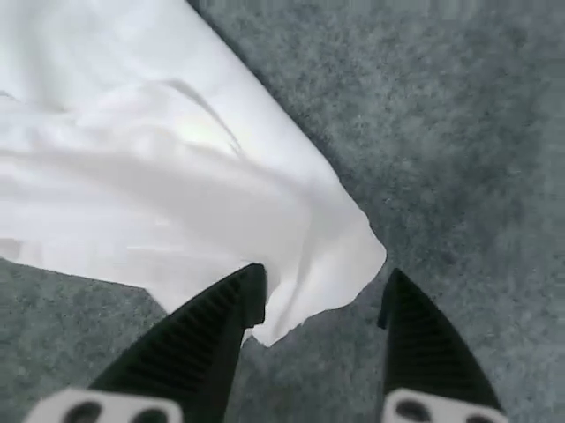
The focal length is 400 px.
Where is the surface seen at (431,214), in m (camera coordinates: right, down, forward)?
(0.079, 0.001, 0.223)

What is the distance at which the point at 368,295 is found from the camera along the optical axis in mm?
233

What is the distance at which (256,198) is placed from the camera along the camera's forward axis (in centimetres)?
20.5

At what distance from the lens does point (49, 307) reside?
8.32 inches

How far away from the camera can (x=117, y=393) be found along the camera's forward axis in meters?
0.077

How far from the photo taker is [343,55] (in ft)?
0.633

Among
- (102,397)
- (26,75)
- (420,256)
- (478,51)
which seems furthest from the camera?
(420,256)

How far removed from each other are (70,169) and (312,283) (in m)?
0.135

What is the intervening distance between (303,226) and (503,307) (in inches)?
5.48

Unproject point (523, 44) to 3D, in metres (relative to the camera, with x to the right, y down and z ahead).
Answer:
(0.119, -0.085, 0.203)

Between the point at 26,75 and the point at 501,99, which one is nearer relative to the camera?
the point at 26,75

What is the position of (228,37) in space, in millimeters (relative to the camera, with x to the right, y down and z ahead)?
(-29, -81, 184)

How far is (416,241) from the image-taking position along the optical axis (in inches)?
8.94

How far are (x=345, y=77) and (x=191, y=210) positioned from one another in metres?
0.101

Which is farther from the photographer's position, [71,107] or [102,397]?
[71,107]

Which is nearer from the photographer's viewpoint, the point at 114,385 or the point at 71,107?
the point at 114,385

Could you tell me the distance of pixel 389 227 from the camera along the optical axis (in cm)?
22.3

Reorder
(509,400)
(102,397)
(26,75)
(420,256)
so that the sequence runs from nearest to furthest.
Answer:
(102,397) < (26,75) < (420,256) < (509,400)

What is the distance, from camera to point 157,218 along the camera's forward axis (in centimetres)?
20.1

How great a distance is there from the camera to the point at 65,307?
0.213 metres

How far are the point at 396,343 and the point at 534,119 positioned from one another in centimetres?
18.1

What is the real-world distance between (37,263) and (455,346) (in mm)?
200

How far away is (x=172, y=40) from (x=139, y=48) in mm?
15
